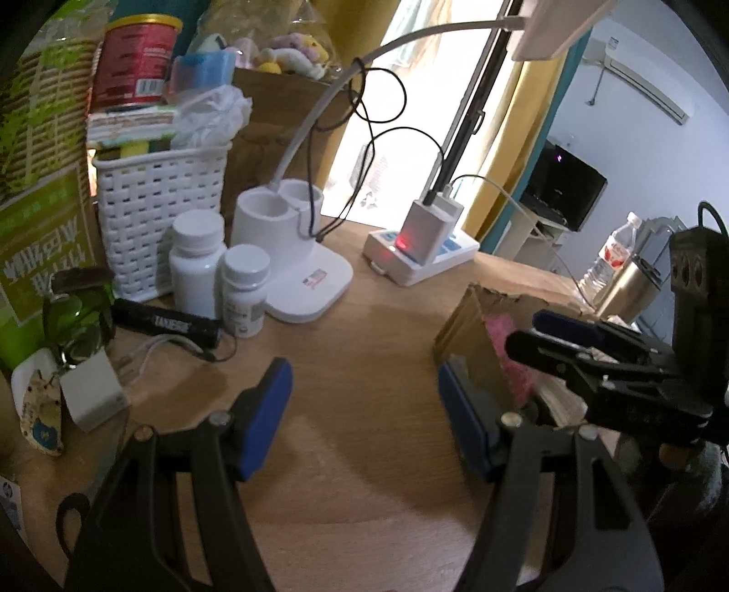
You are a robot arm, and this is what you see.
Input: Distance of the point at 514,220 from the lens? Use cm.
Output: approx. 114.9 centimetres
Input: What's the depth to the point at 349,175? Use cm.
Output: approx. 199.9 centimetres
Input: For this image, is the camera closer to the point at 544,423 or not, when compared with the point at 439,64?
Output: yes
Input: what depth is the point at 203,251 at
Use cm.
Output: approx. 14.7 centimetres
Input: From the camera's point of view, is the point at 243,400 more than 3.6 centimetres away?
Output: yes
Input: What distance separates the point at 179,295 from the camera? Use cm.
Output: approx. 15.9 centimetres
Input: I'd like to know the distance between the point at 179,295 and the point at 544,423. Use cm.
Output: approx. 29.2 centimetres
